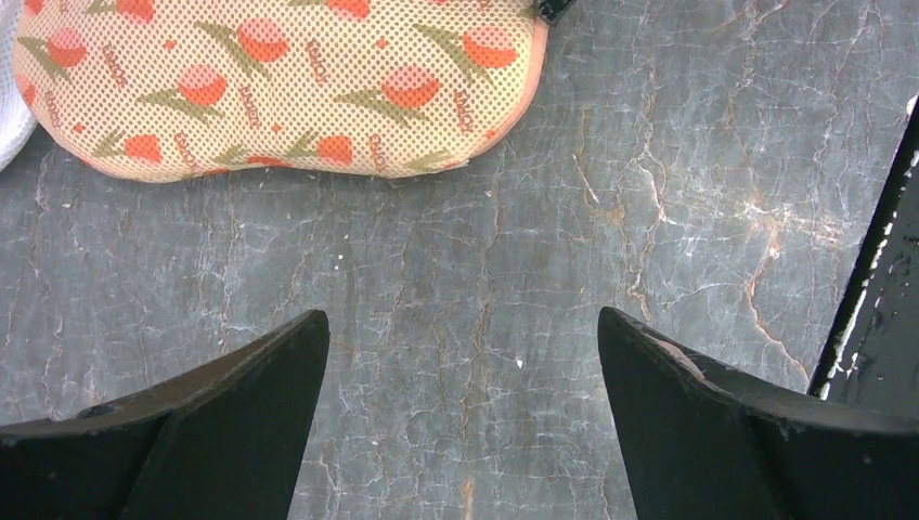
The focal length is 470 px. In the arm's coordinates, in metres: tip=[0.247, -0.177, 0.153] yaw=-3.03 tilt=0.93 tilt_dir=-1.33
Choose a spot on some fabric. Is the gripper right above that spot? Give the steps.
Fabric: at (183, 89)
Going straight down, the gripper lands at: (503, 299)
Offset right in the image ≈ -0.167 m
Offset up in the image ≈ 0.118 m
Image right, in the arm's axes = (cos(yaw), sin(yaw)) = (cos(-3.03), sin(-3.03)) = (-0.994, -0.111)
Image up, in the arm's axes = (-sin(yaw), cos(yaw)) = (0.111, -0.994)
Move = offset right · image right + offset up · image up = -0.167 · (-0.994, -0.111) + 0.118 · (0.111, -0.994) = (0.179, -0.099) m
New position = tip + move = (0.247, -0.177) + (0.179, -0.099) = (0.426, -0.276) m
Length of the move = √(0.179² + (-0.099)²) = 0.205 m
Lined up (within 0.02 m)? 0.205 ≥ 0.02, so no
